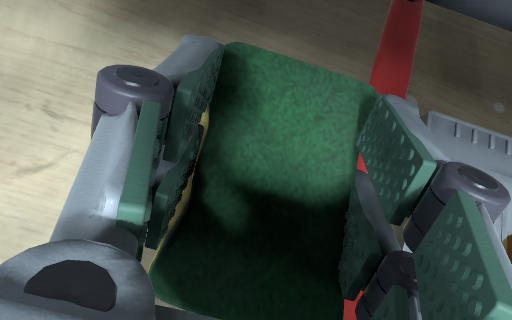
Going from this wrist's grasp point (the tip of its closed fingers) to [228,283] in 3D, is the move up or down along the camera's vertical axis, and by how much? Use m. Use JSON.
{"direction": "down", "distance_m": 0.039}

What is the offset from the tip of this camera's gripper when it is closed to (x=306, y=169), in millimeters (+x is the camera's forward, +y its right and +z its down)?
(8, 10, 4)

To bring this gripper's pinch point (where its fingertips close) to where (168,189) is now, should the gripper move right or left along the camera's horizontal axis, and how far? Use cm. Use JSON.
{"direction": "left", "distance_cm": 3.1}

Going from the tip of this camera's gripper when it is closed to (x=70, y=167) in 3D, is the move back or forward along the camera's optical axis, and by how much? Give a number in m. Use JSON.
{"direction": "forward", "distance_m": 0.130}

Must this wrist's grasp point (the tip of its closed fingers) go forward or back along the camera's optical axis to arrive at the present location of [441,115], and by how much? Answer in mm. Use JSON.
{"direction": "forward", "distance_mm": 138}

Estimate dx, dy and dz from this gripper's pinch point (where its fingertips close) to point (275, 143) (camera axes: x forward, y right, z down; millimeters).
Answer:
(10, -1, -5)

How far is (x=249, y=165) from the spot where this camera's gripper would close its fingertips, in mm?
11

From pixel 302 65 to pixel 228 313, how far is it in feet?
0.300

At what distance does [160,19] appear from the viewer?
0.311m

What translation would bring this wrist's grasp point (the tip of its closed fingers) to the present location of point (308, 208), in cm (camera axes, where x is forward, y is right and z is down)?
(0.4, 1.0, 1.7)

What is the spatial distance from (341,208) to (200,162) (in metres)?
0.049

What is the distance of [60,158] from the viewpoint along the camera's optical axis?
260 mm

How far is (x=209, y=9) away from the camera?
0.323 metres

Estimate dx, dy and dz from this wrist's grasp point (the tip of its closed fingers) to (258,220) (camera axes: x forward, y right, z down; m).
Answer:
(0.000, -0.007, 0.021)

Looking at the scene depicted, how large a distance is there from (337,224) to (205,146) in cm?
5.0

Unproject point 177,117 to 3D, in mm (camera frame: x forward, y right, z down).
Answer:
(93, -18, -10)

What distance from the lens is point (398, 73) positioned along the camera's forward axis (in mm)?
242

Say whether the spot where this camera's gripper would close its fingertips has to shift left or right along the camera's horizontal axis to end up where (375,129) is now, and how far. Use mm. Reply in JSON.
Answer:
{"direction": "right", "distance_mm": 31}

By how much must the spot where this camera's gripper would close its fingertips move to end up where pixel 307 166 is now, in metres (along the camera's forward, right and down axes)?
(0.009, 0.010, 0.003)

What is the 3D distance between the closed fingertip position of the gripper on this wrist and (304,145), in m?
0.015
